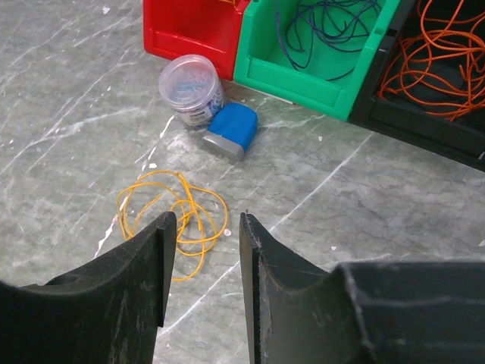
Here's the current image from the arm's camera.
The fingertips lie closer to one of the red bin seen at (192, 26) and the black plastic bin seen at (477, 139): the black plastic bin.
